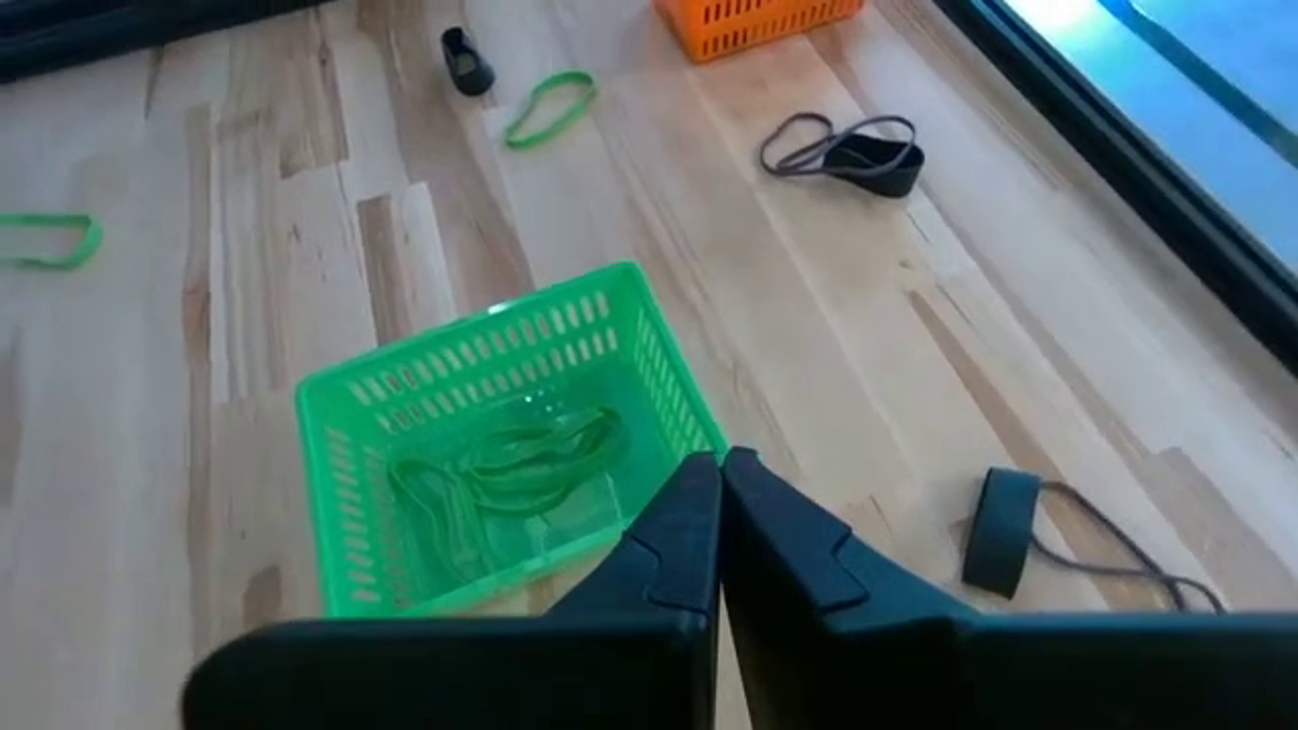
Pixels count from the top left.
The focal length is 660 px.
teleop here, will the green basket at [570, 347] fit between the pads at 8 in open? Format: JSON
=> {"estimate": true}
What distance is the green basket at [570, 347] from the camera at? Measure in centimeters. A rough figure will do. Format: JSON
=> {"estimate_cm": 31}
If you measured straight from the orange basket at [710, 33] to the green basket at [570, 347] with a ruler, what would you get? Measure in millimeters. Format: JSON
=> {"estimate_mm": 237}
